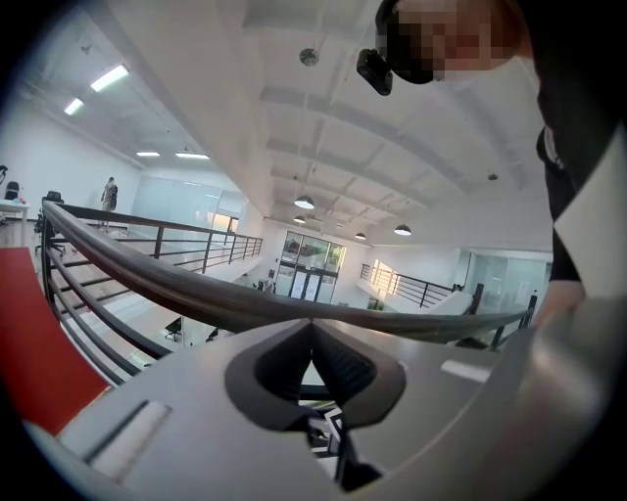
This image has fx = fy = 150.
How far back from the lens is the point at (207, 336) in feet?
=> 8.7
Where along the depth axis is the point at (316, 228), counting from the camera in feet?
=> 24.4
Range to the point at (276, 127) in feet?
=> 9.2
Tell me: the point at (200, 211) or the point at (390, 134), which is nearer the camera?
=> point at (390, 134)
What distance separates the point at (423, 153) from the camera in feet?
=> 7.6
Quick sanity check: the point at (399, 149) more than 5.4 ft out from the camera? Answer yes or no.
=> Yes
